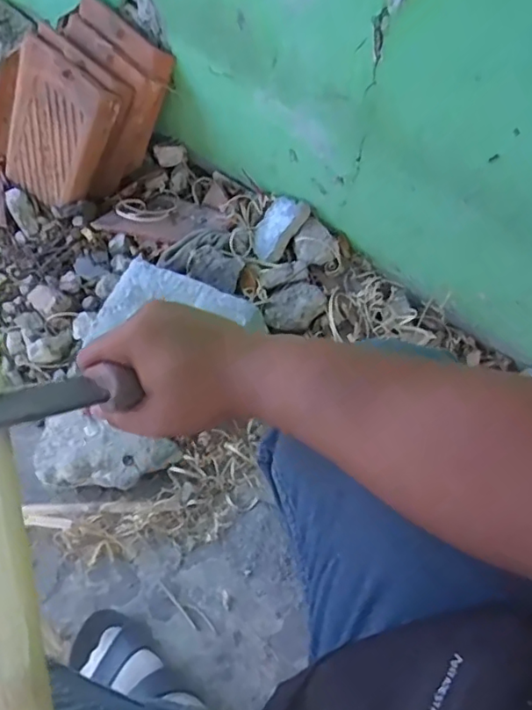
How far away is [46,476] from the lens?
774mm

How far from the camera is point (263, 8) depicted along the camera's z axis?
0.663 m

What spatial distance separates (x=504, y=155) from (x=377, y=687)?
52.1 cm

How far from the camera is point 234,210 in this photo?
0.924m

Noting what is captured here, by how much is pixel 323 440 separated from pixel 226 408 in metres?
0.064

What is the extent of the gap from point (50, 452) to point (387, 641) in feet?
1.949

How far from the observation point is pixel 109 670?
2.085ft

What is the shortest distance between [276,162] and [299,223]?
0.332 ft

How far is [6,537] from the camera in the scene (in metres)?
0.291

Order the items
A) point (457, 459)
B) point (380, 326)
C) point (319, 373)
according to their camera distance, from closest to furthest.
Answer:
point (457, 459) < point (319, 373) < point (380, 326)

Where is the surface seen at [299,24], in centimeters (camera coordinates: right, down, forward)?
(3.8, -37.6, 64.7)

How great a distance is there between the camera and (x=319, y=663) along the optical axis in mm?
311

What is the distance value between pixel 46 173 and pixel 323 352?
2.554 feet

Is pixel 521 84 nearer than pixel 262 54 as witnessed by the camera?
Yes

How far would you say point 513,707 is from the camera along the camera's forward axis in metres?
0.243

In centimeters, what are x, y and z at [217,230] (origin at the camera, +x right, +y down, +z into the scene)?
(-7.9, -20.1, 91.9)

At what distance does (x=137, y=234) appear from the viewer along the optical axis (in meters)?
0.935

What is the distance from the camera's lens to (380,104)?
0.664m

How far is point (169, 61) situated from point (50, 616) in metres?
0.790

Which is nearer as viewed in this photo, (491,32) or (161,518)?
(491,32)

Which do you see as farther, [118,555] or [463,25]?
[118,555]

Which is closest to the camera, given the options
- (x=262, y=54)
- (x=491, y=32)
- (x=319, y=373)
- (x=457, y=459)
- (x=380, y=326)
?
(x=457, y=459)

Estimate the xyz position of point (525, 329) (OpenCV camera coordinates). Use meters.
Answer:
(0.350, -0.035, 0.766)
